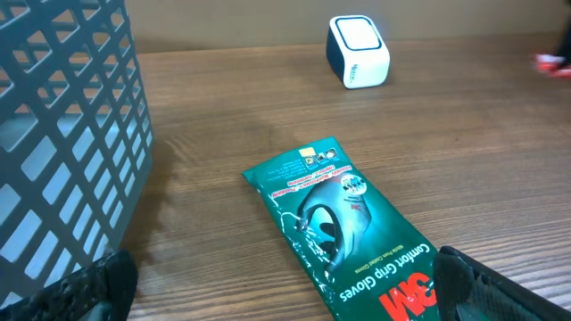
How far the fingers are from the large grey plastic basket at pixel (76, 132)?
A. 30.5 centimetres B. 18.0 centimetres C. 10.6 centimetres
B. 18.0 centimetres
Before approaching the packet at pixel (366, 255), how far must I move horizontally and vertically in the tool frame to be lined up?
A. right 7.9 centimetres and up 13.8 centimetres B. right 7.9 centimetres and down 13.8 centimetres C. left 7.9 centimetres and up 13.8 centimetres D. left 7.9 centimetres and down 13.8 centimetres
B. right 7.9 centimetres and down 13.8 centimetres
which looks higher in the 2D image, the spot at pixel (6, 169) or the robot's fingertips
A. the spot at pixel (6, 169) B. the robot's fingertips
A. the spot at pixel (6, 169)
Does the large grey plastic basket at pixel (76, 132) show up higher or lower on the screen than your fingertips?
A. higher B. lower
A. higher
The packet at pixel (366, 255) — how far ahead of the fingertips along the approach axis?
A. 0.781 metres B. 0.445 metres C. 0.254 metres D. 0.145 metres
D. 0.145 metres
